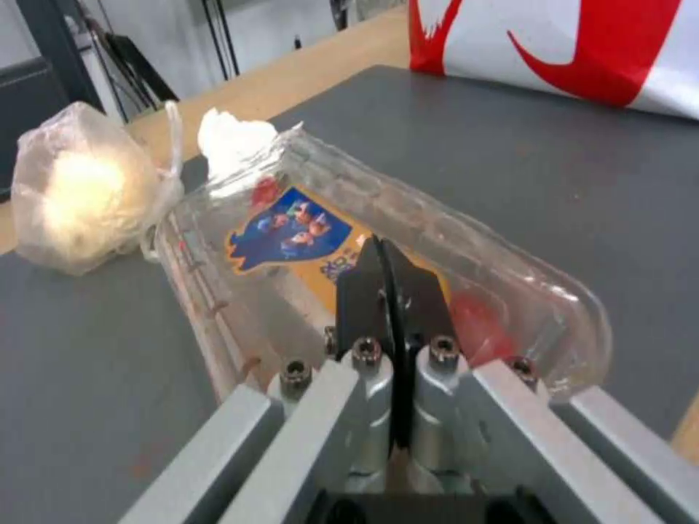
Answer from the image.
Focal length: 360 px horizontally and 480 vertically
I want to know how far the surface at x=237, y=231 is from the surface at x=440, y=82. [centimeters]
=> About 24.7 cm.
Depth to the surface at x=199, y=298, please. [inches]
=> About 8.3 in.
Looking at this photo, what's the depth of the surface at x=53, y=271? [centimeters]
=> About 26.6 cm.
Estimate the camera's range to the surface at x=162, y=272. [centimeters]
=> About 23.6 cm.
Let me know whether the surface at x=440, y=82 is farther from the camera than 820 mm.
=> No.
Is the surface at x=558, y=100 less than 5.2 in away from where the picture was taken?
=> No.
